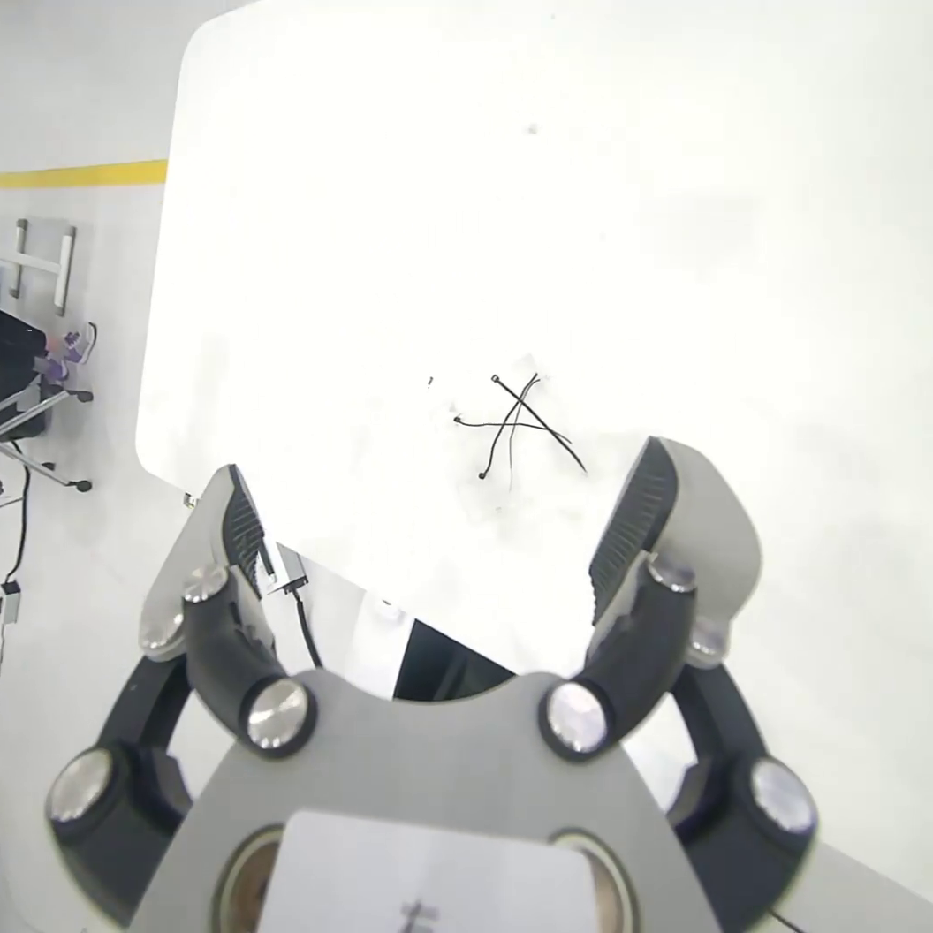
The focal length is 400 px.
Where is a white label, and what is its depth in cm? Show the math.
Pixel: (342, 873)
Opposite edges: (274, 872), (590, 872)
Apparent size = 590 - 274 = 316 px
True size ≈ 3.5 cm
Depth = focal length · true size / apparent size = 400 · 3.5 / 316 = 4.4 cm
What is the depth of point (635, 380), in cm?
27.0
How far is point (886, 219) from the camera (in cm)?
21.0
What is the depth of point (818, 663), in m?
0.23
